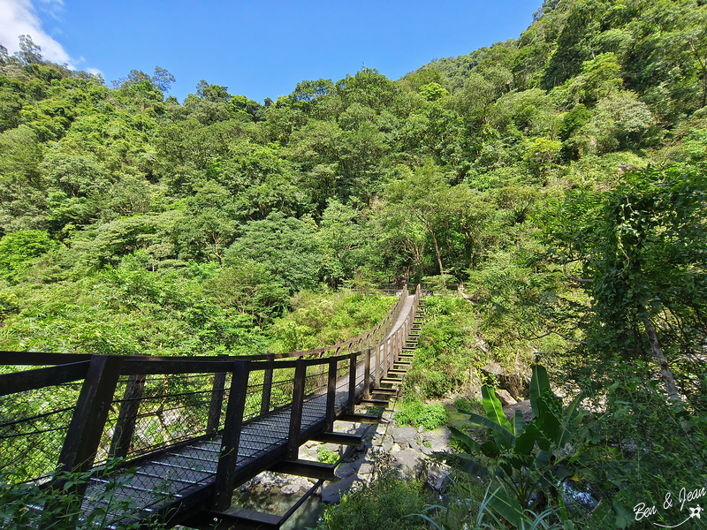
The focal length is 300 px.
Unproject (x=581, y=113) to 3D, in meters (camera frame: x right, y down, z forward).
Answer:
(13.79, -9.19, 18.36)

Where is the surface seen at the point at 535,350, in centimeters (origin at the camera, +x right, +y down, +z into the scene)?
(514, 240, 853)

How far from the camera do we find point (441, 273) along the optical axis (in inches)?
586

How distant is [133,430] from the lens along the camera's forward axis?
213cm

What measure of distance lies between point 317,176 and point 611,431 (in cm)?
2132

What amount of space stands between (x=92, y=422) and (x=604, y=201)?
17.6 ft

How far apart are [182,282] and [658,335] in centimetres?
1008

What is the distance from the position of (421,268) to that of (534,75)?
23683mm

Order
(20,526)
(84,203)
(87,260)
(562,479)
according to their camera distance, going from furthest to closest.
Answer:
(84,203) > (87,260) > (562,479) > (20,526)

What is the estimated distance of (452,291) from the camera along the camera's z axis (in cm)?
1360

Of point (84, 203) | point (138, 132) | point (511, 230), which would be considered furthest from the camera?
point (138, 132)

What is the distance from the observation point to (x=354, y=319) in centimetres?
1278

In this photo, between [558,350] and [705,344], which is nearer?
[705,344]

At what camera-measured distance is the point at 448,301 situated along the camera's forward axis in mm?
11500

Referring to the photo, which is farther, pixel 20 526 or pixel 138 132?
pixel 138 132

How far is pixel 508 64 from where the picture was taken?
30203 mm

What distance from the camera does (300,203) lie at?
67.8 ft

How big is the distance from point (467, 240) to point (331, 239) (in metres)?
7.45

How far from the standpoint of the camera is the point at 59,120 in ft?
116

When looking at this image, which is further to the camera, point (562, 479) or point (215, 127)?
point (215, 127)

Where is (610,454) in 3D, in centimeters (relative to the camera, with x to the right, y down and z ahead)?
(210, 155, 247)

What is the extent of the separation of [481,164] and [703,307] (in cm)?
1816

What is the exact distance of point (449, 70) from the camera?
181 ft
